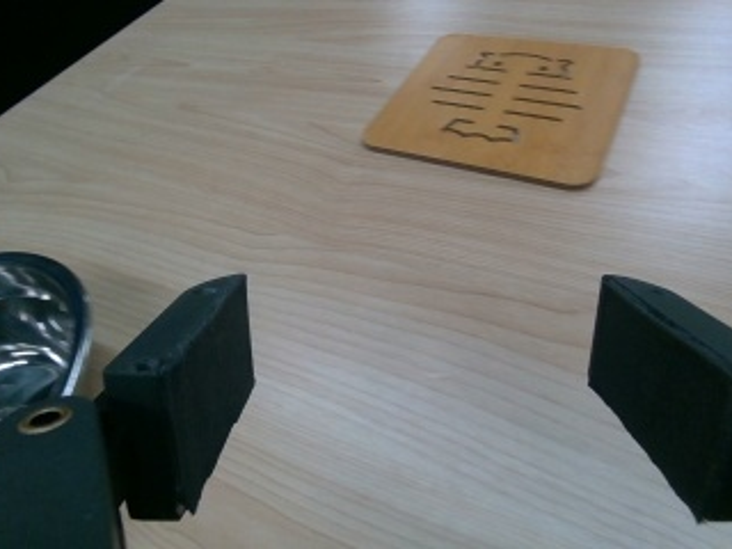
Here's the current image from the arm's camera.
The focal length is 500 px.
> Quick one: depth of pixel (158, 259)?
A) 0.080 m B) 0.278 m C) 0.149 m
B)
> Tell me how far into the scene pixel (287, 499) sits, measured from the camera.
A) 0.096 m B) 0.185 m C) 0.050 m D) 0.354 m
B)
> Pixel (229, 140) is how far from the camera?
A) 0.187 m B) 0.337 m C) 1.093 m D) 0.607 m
B)
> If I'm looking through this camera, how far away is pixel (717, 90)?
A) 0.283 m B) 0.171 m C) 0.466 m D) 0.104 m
A)
